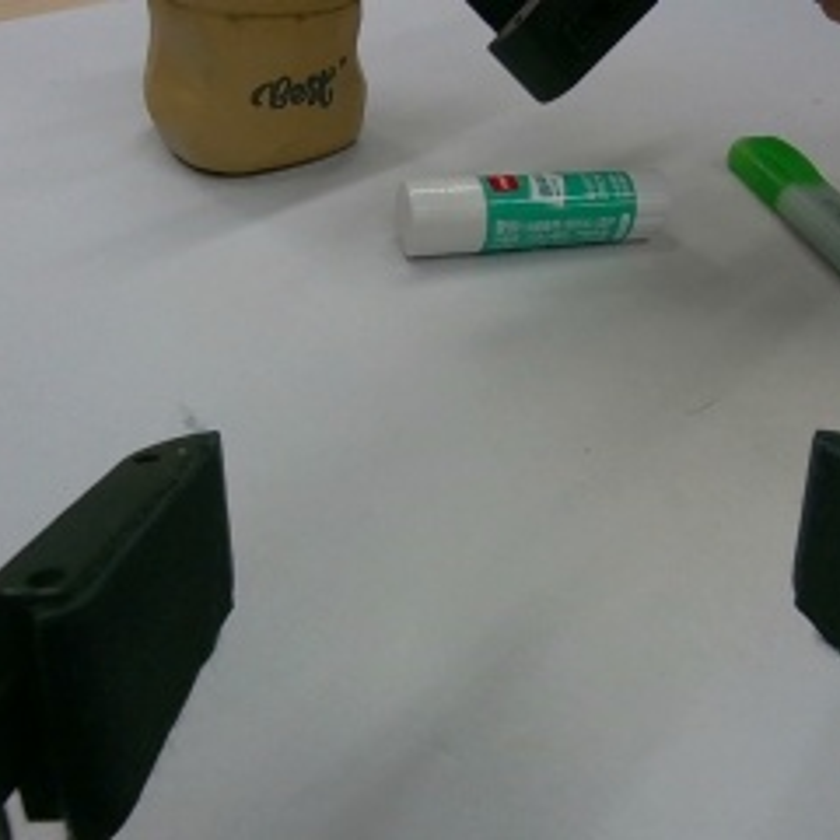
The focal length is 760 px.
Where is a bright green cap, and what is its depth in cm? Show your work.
Pixel: (771, 166)
Edge pixels: (752, 188), (792, 149)
Span in the image = sqrt((792 - 752)**2 + (188 - 149)**2) = 56 px
Real span ~ 2.4 cm
Distance = focal length * real span / span in the image = 760 * 2.4 / 56 = 32.6 cm
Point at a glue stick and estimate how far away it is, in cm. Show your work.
Pixel: (467, 215)
Edge pixels: (396, 219), (665, 201)
Span in the image = sqrt((665 - 396)**2 + (219 - 201)**2) = 270 px
Real span ~ 9.7 cm
Distance = focal length * real span / span in the image = 760 * 9.7 / 270 = 27.3 cm
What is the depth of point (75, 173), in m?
0.282
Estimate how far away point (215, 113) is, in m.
0.269
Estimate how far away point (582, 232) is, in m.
0.270
